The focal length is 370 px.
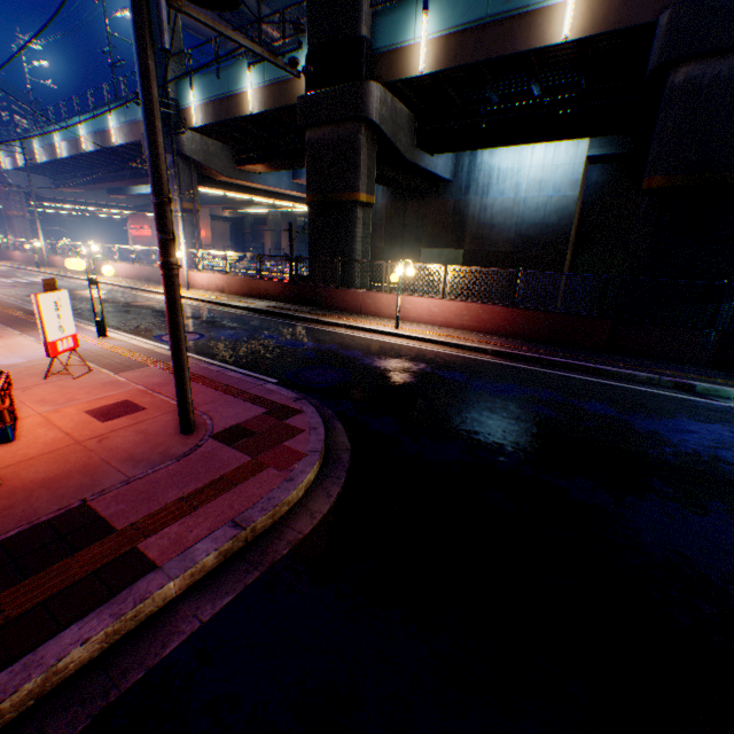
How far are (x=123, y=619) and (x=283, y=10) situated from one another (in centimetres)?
2329

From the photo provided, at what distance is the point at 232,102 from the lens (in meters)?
20.1

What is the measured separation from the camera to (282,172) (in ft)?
95.6

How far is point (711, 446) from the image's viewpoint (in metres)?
6.14

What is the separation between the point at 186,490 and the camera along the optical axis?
13.6 ft

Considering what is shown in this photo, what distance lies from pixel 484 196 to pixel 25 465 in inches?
948

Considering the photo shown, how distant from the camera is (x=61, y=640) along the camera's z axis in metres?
2.56

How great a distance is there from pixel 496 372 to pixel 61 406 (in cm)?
916

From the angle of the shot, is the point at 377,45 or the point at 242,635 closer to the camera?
the point at 242,635

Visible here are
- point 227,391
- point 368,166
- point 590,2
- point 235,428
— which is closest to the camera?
point 235,428

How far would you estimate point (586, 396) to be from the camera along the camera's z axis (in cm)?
817

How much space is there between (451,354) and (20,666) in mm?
10164

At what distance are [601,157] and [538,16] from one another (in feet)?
32.4

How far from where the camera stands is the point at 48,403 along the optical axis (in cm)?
620

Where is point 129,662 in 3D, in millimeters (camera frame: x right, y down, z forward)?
(-1701, 2111, 2623)

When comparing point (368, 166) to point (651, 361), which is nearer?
point (651, 361)

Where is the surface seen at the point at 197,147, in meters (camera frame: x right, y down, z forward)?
(-10.71, -13.90, 23.23)

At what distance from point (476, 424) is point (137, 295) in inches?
818

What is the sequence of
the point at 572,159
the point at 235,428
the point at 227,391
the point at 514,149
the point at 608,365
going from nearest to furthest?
the point at 235,428
the point at 227,391
the point at 608,365
the point at 572,159
the point at 514,149

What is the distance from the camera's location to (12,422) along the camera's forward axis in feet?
16.3

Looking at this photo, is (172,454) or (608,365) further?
(608,365)

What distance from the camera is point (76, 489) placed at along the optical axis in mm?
4105

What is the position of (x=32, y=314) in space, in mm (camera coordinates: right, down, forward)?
(-11935, -1863, 13102)
